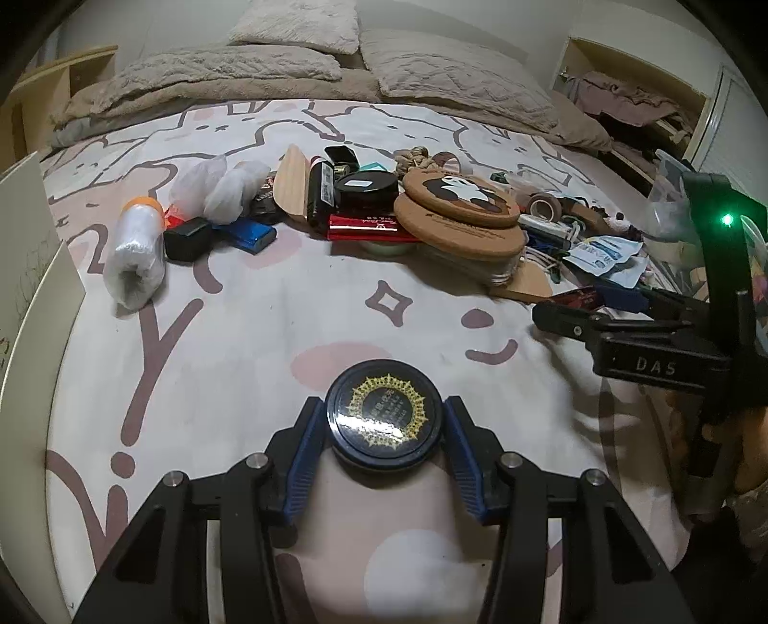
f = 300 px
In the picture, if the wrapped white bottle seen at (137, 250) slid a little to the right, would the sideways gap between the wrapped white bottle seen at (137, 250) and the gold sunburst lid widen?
no
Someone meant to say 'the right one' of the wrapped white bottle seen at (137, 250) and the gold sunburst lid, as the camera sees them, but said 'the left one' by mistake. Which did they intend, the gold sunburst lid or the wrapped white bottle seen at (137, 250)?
the gold sunburst lid
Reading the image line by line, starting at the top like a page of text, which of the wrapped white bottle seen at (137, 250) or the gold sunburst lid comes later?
the gold sunburst lid
